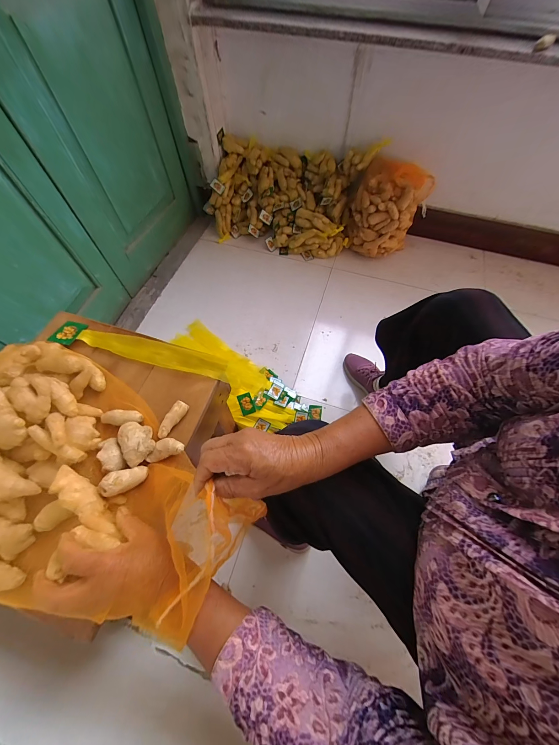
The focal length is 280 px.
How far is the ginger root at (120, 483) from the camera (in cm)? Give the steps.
Opposite edges: (98, 489), (148, 472)
Actual span ≈ 7.2 cm
Span in the image = √((148 - 98)² + (489 - 472)²) = 53 px
Depth = focal length · actual span / span in the image = 280 · 7.2 / 53 = 38.0 cm
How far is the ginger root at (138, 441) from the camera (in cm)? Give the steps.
Opposite edges: (132, 421), (132, 467)
Actual span ≈ 6.8 cm
Span in the image = 467 - 421 = 46 px
Depth = focal length · actual span / span in the image = 280 · 6.8 / 46 = 41.4 cm
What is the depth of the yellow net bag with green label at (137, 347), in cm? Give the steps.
Opposite edges: (57, 330), (226, 369)
Actual span ≈ 32.7 cm
Span in the image = √((226 - 57)² + (369 - 330)²) = 173 px
Depth = focal length · actual span / span in the image = 280 · 32.7 / 173 = 52.9 cm
